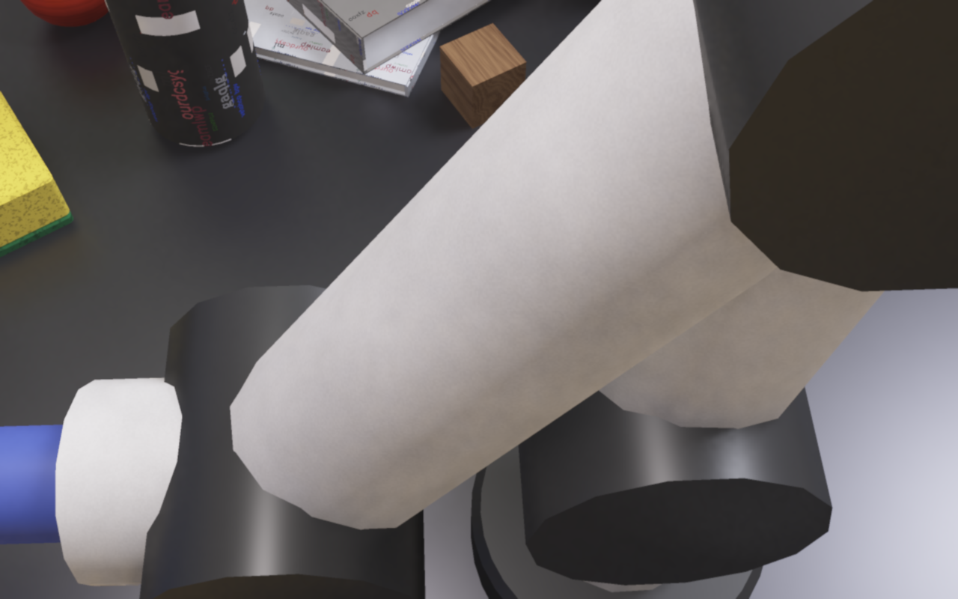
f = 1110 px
[request] From where this photo was taken, how far away is the cube @ (480, 73)?
[1] 145.4 cm
[2] 59.0 cm
[3] 92.6 cm
[reply] [2]
[request] From where this photo was taken, how far away is the spot at (635, 313)?
[1] 17.2 cm
[2] 37.0 cm
[3] 54.2 cm
[4] 25.2 cm
[reply] [4]
[request] From where this photo was taken, how far away is the spot at (129, 596)?
[1] 47.5 cm
[2] 169.8 cm
[3] 89.8 cm
[4] 321.1 cm
[reply] [1]
